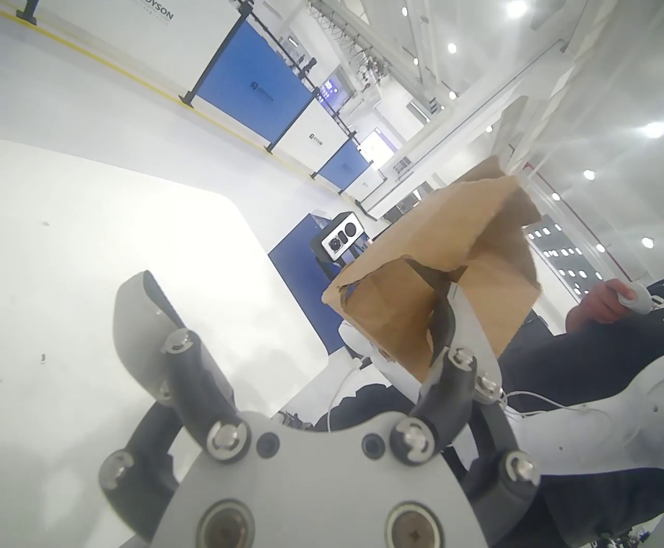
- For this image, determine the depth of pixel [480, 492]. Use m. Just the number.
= 0.06
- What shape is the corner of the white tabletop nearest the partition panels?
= The corner is rounded.
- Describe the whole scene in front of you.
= Your gripper is seen over a white tabletop, with a brown paper bag by its right finger. A person in dark clothing is partly visible on the right. Behind them is a large, bright indoor hall with white and blue partition panels and many ceiling lights.
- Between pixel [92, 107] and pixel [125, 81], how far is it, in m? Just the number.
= 0.81
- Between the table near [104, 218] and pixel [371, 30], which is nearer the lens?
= table near [104, 218]
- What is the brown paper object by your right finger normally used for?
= Carrying or holding items.
